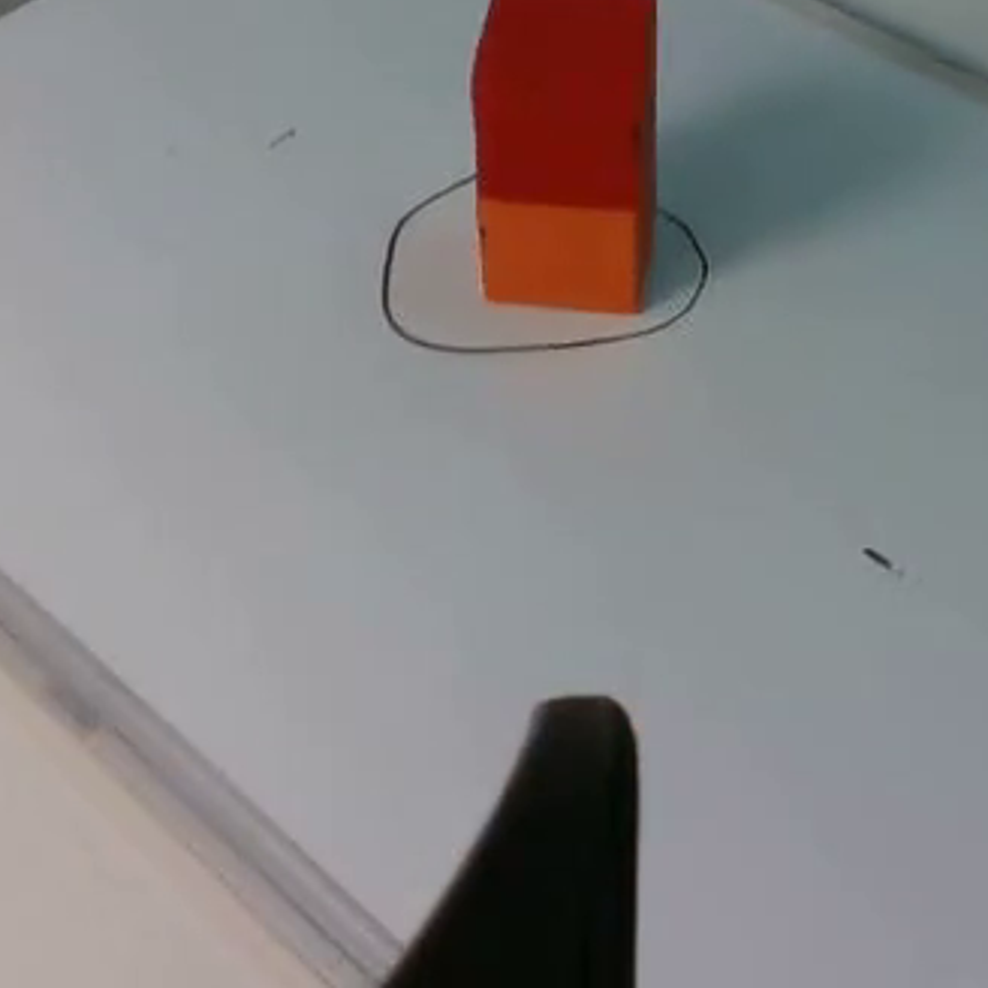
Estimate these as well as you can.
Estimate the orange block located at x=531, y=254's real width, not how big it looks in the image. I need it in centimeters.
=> Best guess: 5.4 cm.
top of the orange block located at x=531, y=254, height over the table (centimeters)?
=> It reaches 4.8 cm.
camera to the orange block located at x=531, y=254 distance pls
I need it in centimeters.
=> Roughly 58.0 cm from the viewpoint.
